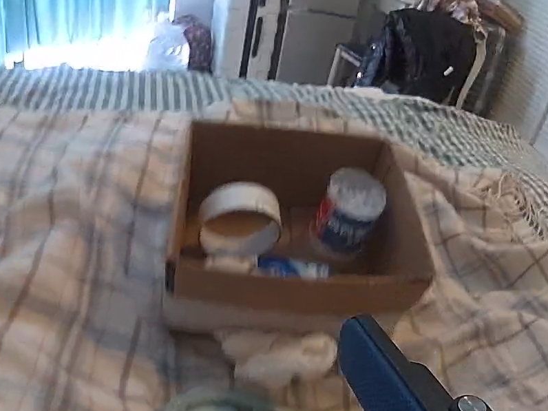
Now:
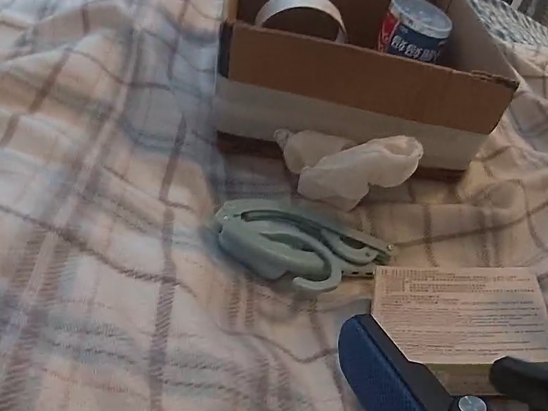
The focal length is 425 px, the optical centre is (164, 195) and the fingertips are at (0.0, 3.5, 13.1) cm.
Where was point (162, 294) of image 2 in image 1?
out of view
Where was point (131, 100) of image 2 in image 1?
[93, 300]
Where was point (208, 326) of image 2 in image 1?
out of view
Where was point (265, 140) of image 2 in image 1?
[207, 333]
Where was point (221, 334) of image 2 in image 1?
out of view
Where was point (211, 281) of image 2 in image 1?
out of view
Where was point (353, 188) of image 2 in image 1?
[277, 381]
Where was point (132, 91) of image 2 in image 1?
[94, 290]
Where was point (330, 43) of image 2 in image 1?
[261, 267]
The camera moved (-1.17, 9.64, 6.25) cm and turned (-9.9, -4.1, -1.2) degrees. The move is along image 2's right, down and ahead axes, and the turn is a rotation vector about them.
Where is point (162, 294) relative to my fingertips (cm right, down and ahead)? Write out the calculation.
Match in image 1: out of view, so can't triangulate
Estimated depth: about 16.9 cm
Right of the camera = (x - centre x) * depth / focal length = (162 - 164) * 16.9 / 425 = -0.1 cm
Down from the camera = (y - centre y) * depth / focal length = (294 - 195) * 16.9 / 425 = 3.9 cm
Offset = (right, down, depth) - fingertips = (-0.1, 3.9, 16.9) - (0.0, 3.5, 13.1) = (-0.1, 0.4, 3.8) cm
Between the fingers? no
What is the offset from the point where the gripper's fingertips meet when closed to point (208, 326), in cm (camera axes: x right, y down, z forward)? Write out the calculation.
Match in image 1: out of view, so can't triangulate
Estimated depth: about 16.4 cm
Right of the camera: about 1.8 cm
Down from the camera: about 5.3 cm
Offset = (right, down, depth) - fingertips = (1.8, 5.3, 16.4) - (0.0, 3.5, 13.1) = (1.8, 1.8, 3.3) cm
Between the fingers? no
